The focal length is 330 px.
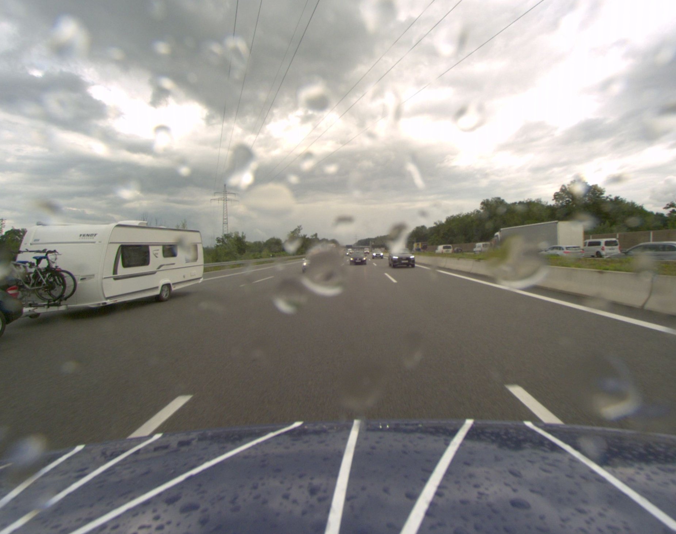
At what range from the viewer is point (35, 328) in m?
8.49

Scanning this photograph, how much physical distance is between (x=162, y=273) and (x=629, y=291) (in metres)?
13.4

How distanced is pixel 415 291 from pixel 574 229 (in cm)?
2728

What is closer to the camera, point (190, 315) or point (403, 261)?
point (190, 315)

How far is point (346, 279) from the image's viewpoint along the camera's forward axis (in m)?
18.4

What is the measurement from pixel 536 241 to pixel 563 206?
3170cm

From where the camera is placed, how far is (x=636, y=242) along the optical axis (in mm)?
38503

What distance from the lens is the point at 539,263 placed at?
1538cm

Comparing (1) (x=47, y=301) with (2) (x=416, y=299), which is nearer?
(1) (x=47, y=301)

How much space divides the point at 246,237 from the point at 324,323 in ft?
187

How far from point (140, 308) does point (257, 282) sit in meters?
7.72

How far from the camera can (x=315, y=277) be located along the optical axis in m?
20.2

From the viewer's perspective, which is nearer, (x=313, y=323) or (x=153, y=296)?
(x=313, y=323)

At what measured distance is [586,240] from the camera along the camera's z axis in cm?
3063

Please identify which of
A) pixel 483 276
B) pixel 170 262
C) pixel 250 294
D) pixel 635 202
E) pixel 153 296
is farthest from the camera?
pixel 635 202

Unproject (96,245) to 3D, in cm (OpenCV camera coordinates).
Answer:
(-634, -59, 919)

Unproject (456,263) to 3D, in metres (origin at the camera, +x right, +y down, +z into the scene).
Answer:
(8.24, -0.24, 22.38)

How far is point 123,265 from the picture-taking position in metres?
9.58

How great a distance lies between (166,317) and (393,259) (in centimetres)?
2256

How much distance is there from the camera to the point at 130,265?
32.7 feet

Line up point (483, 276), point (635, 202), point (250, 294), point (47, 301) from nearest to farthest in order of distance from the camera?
point (47, 301)
point (250, 294)
point (483, 276)
point (635, 202)

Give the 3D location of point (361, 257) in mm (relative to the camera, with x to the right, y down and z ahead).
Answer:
(2552, -1060, 34563)

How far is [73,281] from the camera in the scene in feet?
28.7
